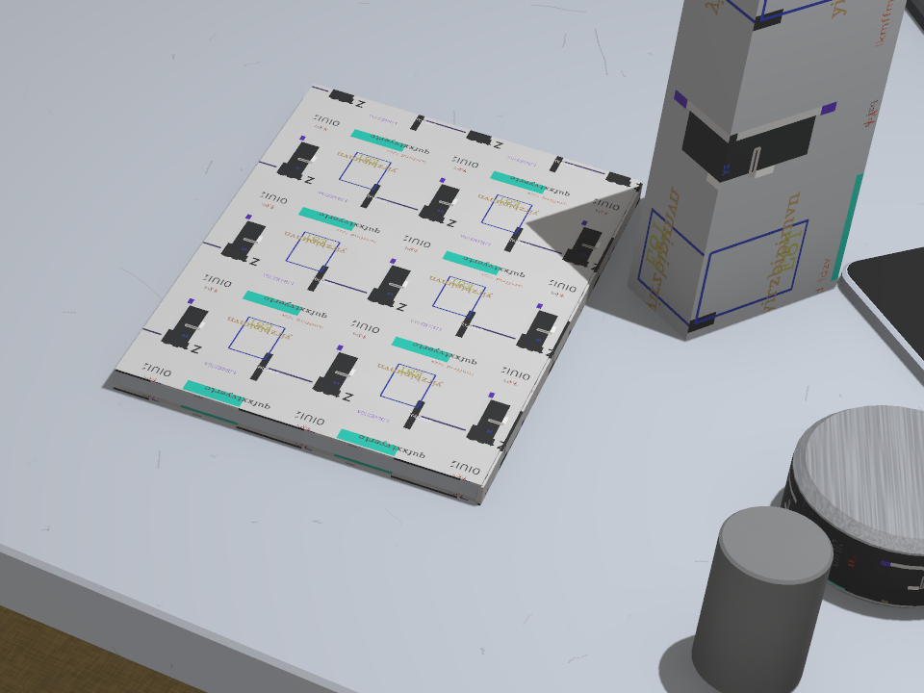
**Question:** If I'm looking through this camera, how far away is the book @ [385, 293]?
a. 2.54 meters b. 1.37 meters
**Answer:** b

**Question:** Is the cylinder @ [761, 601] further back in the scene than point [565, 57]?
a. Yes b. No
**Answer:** b

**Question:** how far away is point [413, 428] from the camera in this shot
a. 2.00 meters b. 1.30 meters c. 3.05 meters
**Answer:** b

